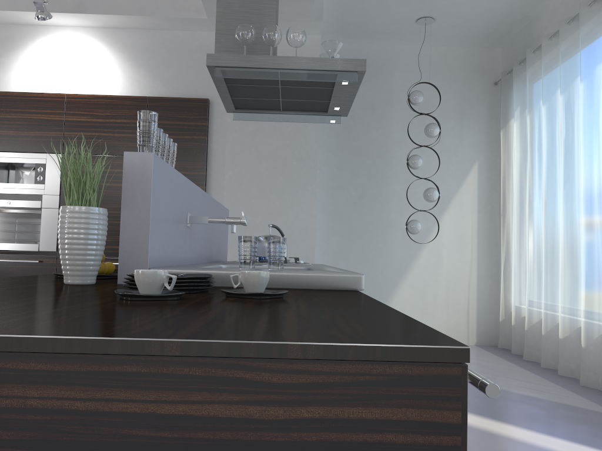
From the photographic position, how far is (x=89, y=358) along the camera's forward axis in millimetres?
656

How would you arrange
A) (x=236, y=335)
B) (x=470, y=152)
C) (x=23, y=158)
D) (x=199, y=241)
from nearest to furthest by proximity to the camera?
1. (x=236, y=335)
2. (x=199, y=241)
3. (x=23, y=158)
4. (x=470, y=152)

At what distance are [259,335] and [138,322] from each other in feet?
0.71

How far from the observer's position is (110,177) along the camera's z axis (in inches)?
201

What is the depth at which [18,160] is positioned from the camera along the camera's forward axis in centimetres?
508

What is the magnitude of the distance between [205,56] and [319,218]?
2156 millimetres

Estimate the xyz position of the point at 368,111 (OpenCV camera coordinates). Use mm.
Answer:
(798, -1337, 6129)

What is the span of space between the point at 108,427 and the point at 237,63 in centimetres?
259

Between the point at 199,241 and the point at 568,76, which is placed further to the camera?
the point at 568,76

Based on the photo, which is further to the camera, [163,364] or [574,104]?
[574,104]

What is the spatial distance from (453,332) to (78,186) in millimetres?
5164

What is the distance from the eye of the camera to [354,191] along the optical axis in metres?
6.07

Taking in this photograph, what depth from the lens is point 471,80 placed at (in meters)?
6.18

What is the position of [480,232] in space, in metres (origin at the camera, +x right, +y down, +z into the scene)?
(2.09, 0.09, 6.07)

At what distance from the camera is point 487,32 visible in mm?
5762

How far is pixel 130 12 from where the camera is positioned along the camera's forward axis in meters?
4.95

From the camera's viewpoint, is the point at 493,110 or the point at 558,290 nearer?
the point at 558,290

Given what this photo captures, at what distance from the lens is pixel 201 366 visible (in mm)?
659

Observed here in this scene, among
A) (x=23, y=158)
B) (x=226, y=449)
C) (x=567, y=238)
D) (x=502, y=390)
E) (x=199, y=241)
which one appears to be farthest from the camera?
(x=23, y=158)

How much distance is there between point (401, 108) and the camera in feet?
20.1

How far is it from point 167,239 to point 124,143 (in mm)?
3448

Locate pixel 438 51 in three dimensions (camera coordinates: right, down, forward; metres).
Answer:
(1.63, -2.06, 6.19)

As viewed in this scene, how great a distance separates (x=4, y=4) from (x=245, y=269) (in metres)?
4.63
